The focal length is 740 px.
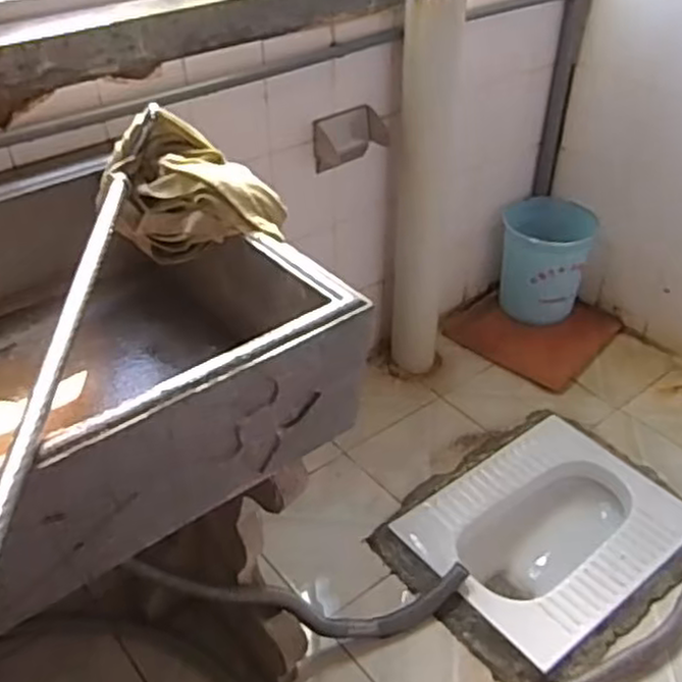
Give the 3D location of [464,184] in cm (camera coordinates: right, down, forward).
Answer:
(28.6, -36.0, 173.9)

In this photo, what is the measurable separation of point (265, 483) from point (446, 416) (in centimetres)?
91.3

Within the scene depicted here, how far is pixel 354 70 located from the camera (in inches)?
56.92

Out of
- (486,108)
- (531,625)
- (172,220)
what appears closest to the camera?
(172,220)

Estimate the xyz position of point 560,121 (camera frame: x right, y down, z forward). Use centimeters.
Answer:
(55.9, -55.5, 192.1)

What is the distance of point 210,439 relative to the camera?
0.78 meters

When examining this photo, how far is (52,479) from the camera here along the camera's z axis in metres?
0.66

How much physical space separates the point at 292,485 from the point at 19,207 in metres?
0.57

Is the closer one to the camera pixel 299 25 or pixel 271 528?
pixel 299 25

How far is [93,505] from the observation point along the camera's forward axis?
717 mm

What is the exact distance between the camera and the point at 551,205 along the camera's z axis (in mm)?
1959

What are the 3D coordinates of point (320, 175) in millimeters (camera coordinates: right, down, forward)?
(-41, -330, 1520)

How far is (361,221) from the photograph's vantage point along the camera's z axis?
5.450ft

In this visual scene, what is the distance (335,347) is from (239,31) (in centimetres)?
70.0

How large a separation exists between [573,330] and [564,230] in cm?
27.0

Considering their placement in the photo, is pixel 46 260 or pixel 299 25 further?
pixel 299 25

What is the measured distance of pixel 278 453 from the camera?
2.869 feet

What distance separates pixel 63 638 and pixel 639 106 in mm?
1685

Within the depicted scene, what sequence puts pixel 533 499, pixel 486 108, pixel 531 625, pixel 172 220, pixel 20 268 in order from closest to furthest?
pixel 172 220 → pixel 20 268 → pixel 531 625 → pixel 533 499 → pixel 486 108

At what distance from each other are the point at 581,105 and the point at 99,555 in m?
1.60

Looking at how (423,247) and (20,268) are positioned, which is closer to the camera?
(20,268)

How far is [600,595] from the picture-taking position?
4.467 feet

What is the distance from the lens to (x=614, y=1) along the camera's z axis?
5.608 feet
